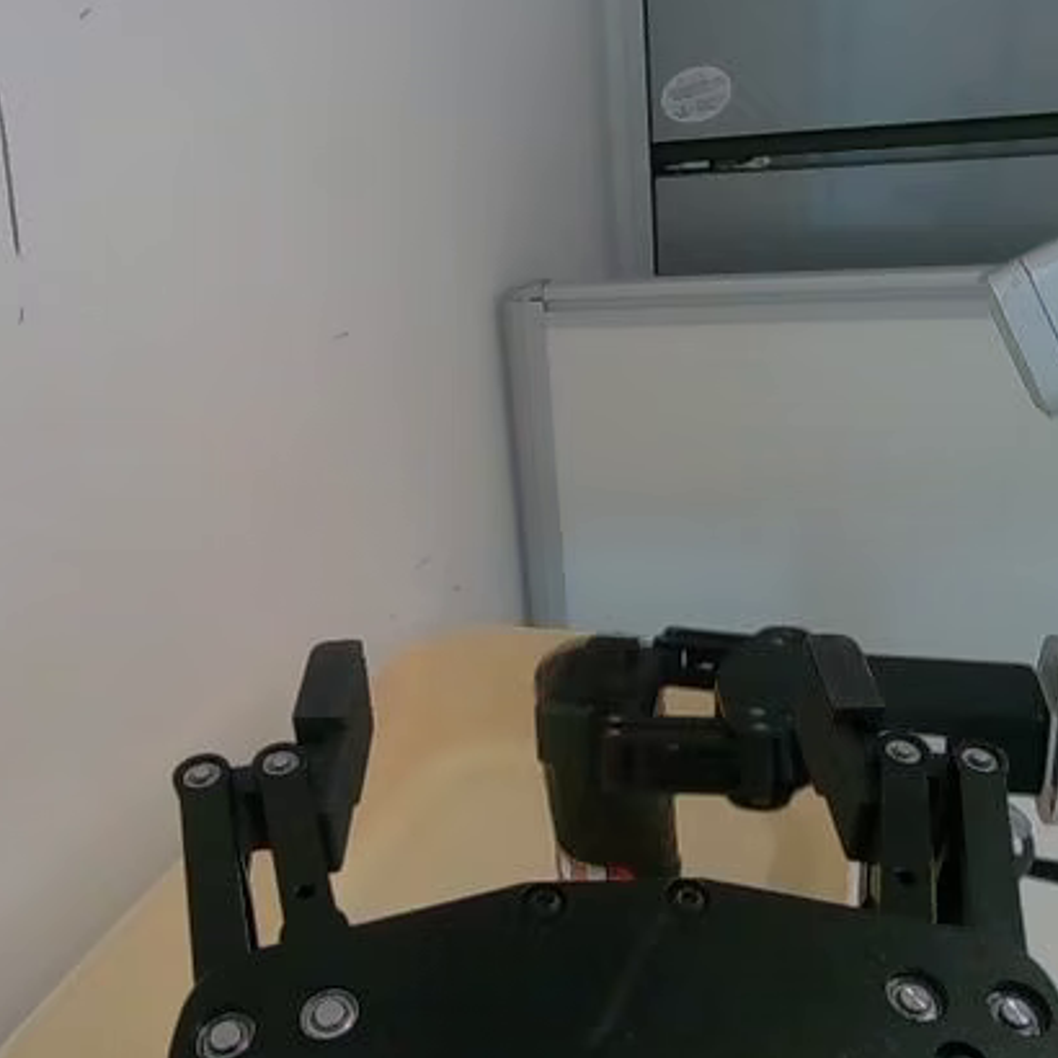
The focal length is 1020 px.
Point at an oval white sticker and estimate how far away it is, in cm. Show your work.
Pixel: (695, 96)
Opposite edges: (661, 94), (731, 94)
Apparent span = 731 - 661 = 70 px
Actual span ~ 7.9 cm
Distance from the camera = focal length * actual span / apparent span = 1020 * 7.9 / 70 = 115.1 cm
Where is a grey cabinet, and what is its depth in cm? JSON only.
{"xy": [992, 47], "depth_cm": 106.1}
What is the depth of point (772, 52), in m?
1.120
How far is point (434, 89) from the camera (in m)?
0.694
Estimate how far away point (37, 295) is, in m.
0.404
